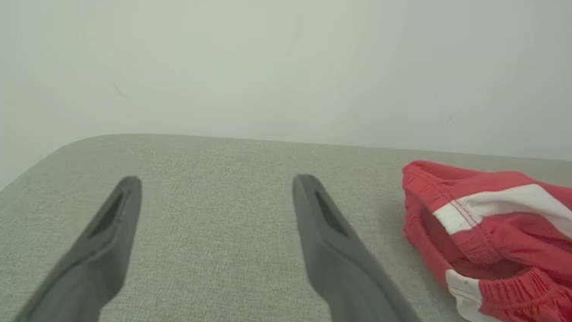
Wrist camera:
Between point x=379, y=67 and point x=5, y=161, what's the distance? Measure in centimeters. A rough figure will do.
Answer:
76 cm
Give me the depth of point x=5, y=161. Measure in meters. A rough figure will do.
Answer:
0.69 m
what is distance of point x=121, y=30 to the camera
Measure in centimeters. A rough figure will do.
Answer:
60 cm
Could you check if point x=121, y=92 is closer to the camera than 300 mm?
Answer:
No
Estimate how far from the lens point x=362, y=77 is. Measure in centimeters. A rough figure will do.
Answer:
66 cm
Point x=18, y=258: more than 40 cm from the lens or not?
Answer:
No
